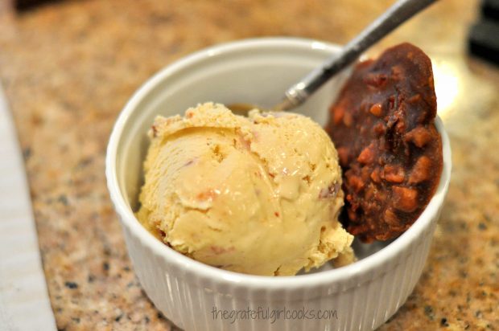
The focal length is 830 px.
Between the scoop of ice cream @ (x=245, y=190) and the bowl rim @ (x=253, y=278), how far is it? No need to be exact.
Approx. 1 inch
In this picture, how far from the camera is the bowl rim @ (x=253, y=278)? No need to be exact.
Approx. 8 inches
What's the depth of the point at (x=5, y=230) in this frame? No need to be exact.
Approx. 11 inches
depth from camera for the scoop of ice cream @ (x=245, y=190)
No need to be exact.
Approx. 9 inches
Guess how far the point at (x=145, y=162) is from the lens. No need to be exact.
Approx. 10 inches
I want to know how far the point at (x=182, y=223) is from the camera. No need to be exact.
Approx. 9 inches
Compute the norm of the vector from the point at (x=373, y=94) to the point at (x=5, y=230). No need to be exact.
Approx. 5 inches
